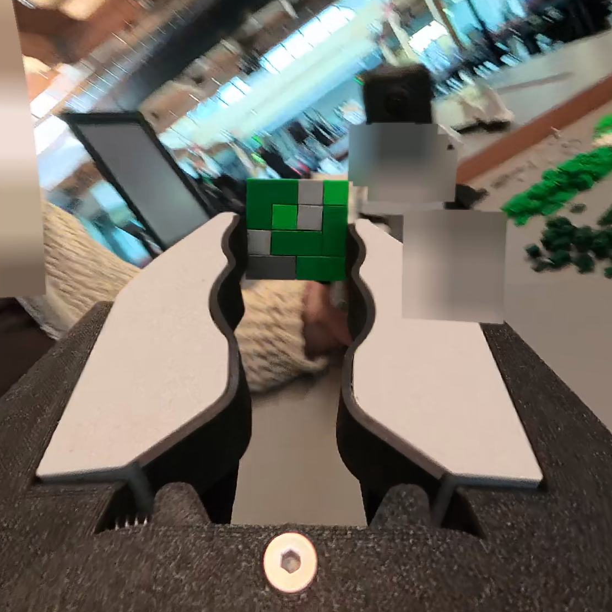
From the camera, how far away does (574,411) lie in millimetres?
74

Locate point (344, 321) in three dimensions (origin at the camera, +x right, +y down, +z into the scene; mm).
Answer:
(25, 8, 306)

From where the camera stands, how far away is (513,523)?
0.061 metres

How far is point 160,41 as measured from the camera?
4429 millimetres

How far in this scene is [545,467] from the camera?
0.220 feet

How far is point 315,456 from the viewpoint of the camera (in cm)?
27.1

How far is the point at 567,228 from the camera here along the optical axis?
11.77 inches

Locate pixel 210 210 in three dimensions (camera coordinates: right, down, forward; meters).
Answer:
(-0.217, -0.219, 0.970)

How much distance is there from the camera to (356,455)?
0.252 ft

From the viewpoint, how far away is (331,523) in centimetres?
22.1

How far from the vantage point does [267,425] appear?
337mm

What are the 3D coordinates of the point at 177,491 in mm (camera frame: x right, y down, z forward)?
(-17, 24, 62)
